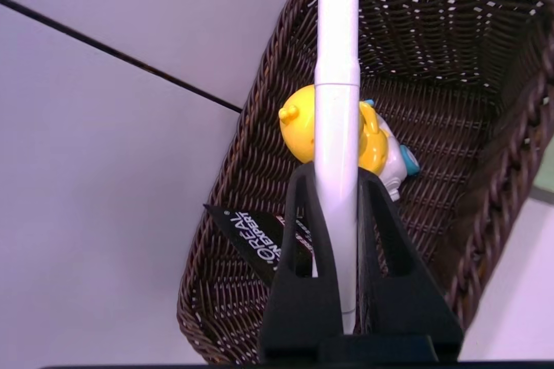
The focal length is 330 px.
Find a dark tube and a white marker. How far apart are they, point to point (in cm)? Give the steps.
Dark tube: at (251, 239), depth: about 19.9 cm
White marker: at (335, 128), depth: about 14.3 cm
Gap in the image plane: about 7.3 cm
Depth gap = 19.9 - 14.3 = 5.6 cm
Total distance = sqrt(gap in the image plane^2 + depth gap^2) = sqrt(7.3^2 + 5.6^2) = 9.2 cm
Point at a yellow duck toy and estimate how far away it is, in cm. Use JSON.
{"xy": [297, 123], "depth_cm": 19.7}
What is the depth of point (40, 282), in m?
0.216
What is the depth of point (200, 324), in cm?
25.6
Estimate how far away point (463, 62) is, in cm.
24.2
